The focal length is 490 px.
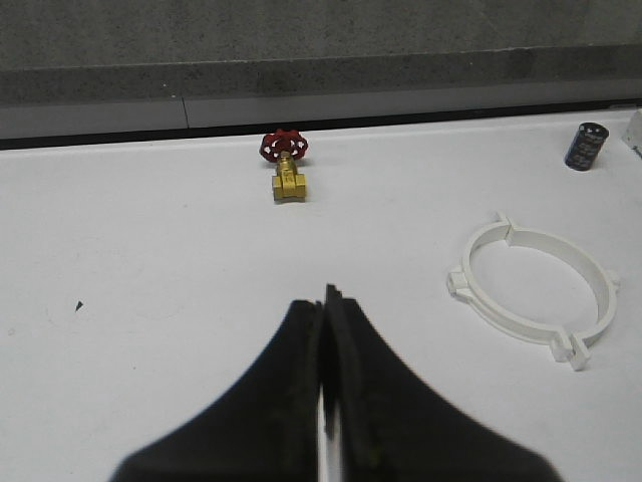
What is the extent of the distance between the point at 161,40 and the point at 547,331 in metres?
0.48

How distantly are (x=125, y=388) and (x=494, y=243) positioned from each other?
346 millimetres

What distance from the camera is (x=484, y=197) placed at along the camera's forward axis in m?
0.52

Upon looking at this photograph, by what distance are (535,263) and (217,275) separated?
292 millimetres

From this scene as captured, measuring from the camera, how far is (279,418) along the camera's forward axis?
0.07 meters

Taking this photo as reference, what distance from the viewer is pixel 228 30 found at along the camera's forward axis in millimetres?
570

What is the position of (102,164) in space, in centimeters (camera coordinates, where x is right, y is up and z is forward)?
(-24.1, 6.0, 54.5)

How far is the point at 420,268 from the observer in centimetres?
45.2

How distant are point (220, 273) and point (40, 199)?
0.704 feet

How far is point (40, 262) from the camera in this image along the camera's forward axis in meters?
0.45

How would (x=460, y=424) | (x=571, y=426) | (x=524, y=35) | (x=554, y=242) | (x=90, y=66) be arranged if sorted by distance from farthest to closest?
(x=524, y=35)
(x=90, y=66)
(x=554, y=242)
(x=571, y=426)
(x=460, y=424)

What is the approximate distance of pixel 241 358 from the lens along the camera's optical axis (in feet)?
1.26

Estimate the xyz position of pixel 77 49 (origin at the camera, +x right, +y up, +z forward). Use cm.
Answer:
(-25.8, 17.8, 52.4)

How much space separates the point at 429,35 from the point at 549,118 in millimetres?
192

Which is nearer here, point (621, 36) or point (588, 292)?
point (588, 292)

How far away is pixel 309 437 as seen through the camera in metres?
0.07

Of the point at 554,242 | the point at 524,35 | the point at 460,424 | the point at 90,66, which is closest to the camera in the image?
the point at 460,424

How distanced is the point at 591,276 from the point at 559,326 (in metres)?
0.09

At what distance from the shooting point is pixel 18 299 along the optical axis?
0.42 meters

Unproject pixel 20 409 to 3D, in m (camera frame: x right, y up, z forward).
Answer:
(-0.214, -0.135, 0.351)

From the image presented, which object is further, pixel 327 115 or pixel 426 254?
pixel 327 115

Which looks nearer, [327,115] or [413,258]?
[413,258]

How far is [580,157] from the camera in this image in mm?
545
